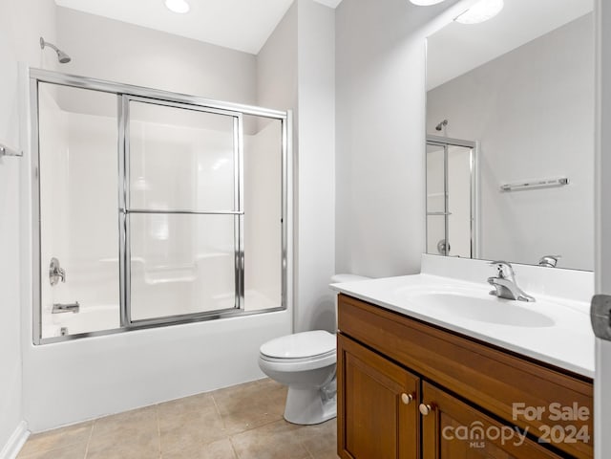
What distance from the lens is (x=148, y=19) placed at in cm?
256

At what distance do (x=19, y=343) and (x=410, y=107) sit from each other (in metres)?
2.39

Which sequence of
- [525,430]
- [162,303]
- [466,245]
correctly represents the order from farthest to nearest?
[162,303]
[466,245]
[525,430]

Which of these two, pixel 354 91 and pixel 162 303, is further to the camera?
pixel 162 303

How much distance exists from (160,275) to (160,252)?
20cm

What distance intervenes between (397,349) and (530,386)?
0.40m

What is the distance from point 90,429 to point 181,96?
200 cm

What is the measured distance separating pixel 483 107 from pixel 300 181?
1.22 metres

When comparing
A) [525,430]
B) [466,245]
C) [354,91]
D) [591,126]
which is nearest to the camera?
[525,430]

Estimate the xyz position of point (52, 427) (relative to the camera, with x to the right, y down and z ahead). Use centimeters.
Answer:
(-136, 106, 165)

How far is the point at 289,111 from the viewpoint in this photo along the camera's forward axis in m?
2.31

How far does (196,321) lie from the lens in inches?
79.2

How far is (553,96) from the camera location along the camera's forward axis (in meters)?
1.12

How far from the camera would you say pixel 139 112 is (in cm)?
255

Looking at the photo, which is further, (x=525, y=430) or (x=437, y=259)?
(x=437, y=259)

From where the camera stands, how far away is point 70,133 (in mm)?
2463

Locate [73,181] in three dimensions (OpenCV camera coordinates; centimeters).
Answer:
(-186, -39, 248)

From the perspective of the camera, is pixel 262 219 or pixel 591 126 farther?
pixel 262 219

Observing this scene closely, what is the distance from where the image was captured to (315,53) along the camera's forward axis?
2.26 m

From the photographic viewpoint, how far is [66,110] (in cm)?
243

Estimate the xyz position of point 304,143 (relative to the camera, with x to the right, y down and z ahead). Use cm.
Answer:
(-1, -62, 225)

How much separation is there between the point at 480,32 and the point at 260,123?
196 cm

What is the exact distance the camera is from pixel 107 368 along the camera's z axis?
1.77 meters
